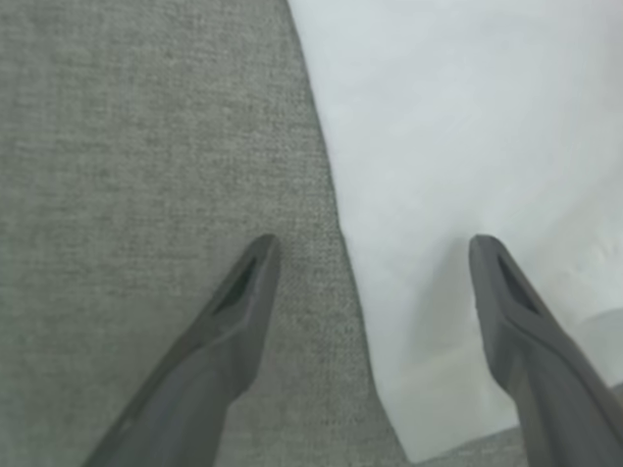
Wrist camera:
what depth is the point at 495,124 at
Use mm. No need to be exact. Number only. -> 101
Tell me if the point at 114,97 is beyond 200 mm from the camera. Return a boolean. -> false
From where this photo was taken, how far away is the point at 104,194? Use mm. No need to be exact. Number only. -> 89
Is the point at 38,365 nearer than 36 mm to the camera or not? Return a boolean. -> false
What distance separates the point at 395,88 from the point at 104,194? Use mm. No need to be exact. Number only. -> 59
How far into the scene is the point at 395,88, counting from the camera? Use mm. No need to be exact. Number only. -> 96
What's the depth of the point at 486,168 in this frame? Use mm. No need to be exact. Number only. -> 101
